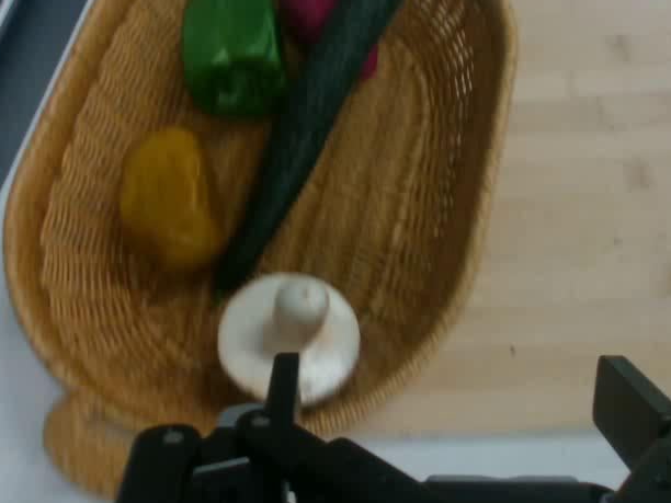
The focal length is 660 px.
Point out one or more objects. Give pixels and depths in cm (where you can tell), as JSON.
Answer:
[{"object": "mushroom", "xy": [296, 330]}, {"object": "basket", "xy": [492, 157]}, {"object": "cucumber", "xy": [305, 122], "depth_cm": 39.2}]

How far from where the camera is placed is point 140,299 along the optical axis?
1.299 feet

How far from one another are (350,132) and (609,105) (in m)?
0.17

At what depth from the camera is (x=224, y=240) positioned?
39.3 cm

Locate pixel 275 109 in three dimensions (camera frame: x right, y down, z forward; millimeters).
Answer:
(-39, -93, 430)

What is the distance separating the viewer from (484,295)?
39.3cm

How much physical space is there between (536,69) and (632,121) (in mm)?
69

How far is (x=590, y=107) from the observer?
17.00 inches

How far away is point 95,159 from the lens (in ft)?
1.34

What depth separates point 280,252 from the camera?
1.333 feet

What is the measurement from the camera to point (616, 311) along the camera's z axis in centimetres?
38.6

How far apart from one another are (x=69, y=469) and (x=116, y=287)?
0.339 feet

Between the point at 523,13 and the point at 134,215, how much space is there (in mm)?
293

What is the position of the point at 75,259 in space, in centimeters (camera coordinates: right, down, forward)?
(-15.1, 0.4, 38.7)

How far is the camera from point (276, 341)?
327 millimetres
